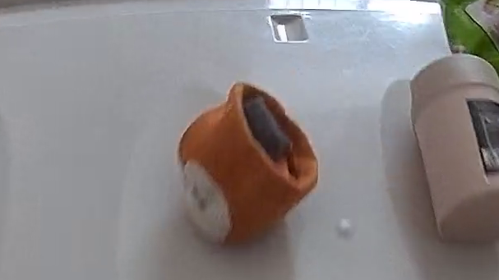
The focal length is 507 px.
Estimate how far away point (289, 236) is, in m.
0.20
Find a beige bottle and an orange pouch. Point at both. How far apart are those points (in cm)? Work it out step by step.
Beige bottle: at (478, 146), depth ≈ 18.8 cm
Orange pouch: at (249, 174), depth ≈ 17.5 cm
Gap in the image plane ≈ 9.2 cm
Depth gap = 18.8 − 17.5 = 1.3 cm
Distance = √(gap in the image plane² + depth gap²) = √(9.2² + 1.3²) = 9.3 cm
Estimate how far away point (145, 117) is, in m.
0.24
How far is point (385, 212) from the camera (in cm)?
21.1
